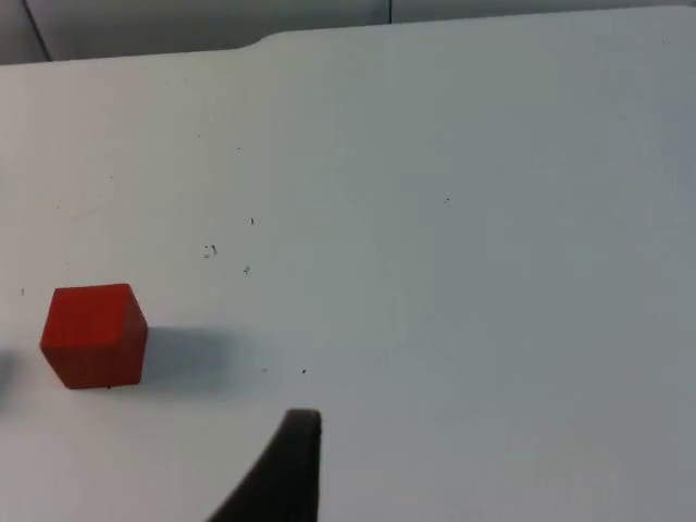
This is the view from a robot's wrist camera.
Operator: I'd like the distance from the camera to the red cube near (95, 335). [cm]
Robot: Roughly 42.1 cm from the viewpoint.
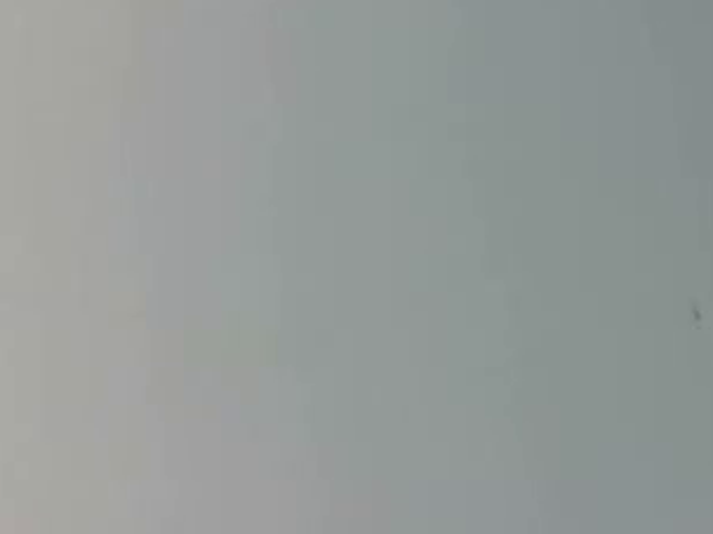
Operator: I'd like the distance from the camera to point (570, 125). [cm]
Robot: Roughly 52.4 cm from the viewpoint.
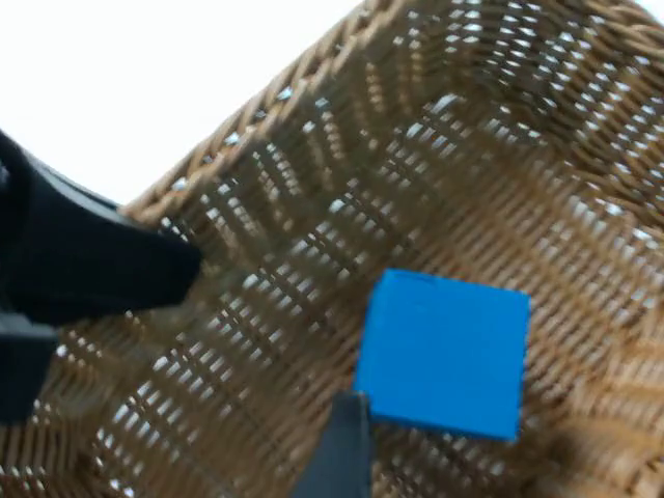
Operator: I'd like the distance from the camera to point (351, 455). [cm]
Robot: Roughly 9.1 cm from the viewpoint.
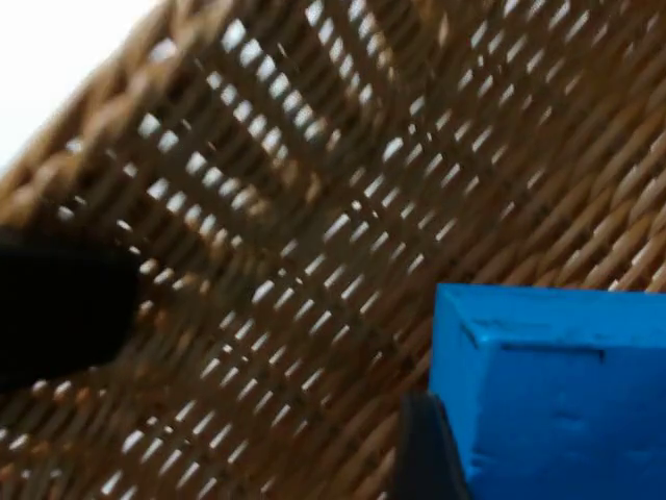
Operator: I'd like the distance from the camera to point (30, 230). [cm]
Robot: Roughly 10.6 cm from the viewpoint.
